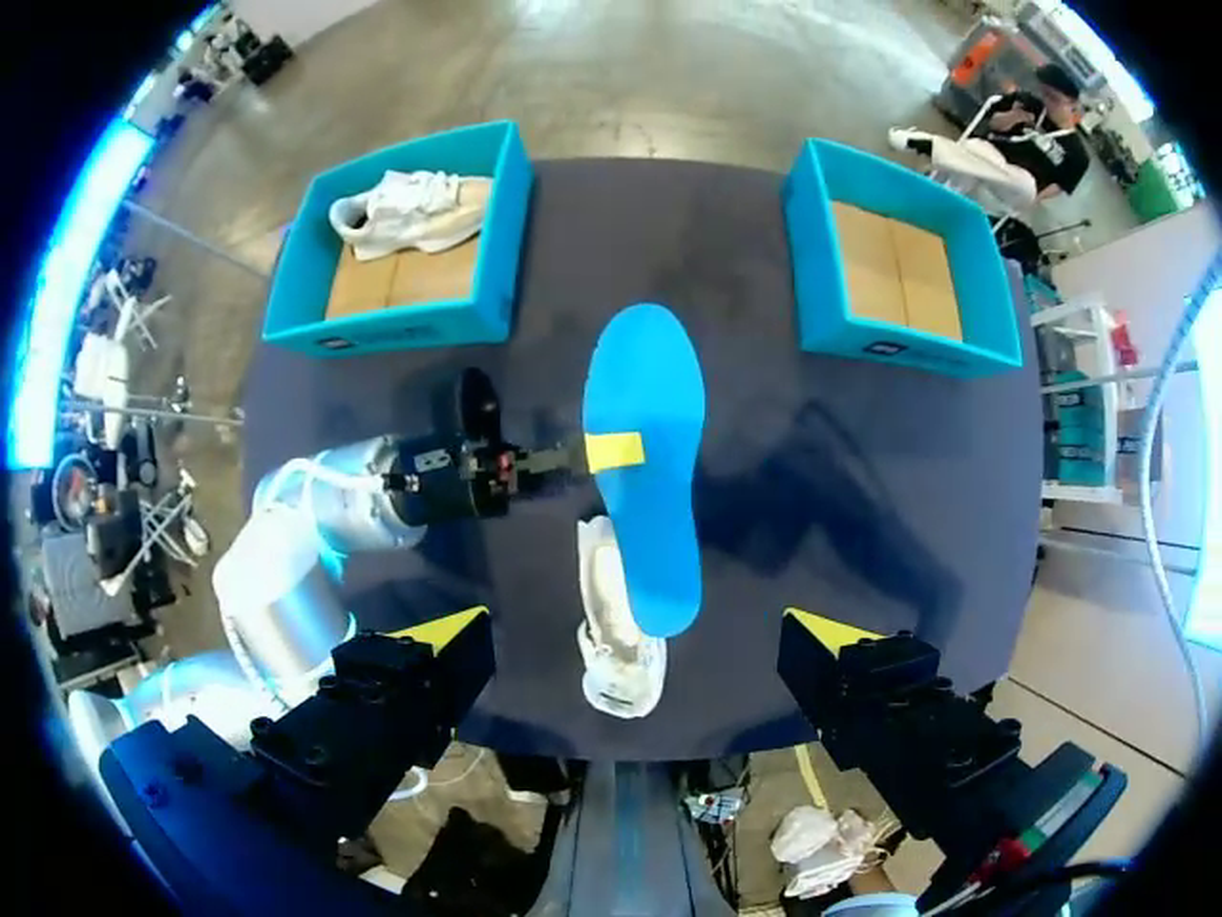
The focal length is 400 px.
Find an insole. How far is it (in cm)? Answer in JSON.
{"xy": [642, 383], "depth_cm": 28.7}
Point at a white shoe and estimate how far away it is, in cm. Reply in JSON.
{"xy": [430, 211], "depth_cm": 42.2}
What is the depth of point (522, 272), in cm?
51.2
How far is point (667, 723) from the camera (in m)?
0.529
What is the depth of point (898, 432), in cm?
53.1
